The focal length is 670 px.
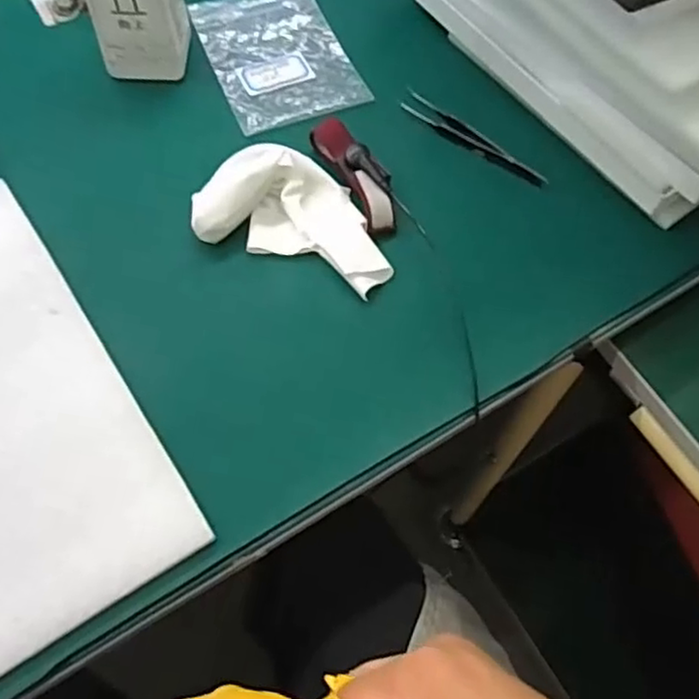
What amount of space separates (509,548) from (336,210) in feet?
2.098

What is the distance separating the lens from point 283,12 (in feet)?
1.655

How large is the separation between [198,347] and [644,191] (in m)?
0.298

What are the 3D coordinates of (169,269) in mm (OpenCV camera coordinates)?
(-108, -49, 412)

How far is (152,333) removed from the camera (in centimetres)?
39.6

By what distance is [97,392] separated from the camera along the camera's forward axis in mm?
370

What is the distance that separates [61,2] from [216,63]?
13.1 cm

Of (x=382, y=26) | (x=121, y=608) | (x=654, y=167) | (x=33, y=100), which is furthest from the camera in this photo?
(x=382, y=26)

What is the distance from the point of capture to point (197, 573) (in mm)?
335

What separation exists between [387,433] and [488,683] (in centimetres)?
16.3

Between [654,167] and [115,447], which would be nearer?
[115,447]

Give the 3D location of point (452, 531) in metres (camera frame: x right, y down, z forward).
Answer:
(0.150, 0.262, 0.972)

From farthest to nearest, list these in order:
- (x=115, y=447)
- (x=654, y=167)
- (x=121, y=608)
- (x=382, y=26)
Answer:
1. (x=382, y=26)
2. (x=654, y=167)
3. (x=115, y=447)
4. (x=121, y=608)

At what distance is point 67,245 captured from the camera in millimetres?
412

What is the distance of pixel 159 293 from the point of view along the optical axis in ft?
1.328

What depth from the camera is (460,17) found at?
49.2cm

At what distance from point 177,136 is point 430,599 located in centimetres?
39.5

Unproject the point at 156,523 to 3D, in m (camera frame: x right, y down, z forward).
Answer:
(-0.094, 0.085, 0.336)

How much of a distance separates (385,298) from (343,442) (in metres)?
0.092

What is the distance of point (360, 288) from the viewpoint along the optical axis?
400 mm

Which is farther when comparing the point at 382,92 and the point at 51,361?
the point at 382,92

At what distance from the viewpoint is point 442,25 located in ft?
1.666
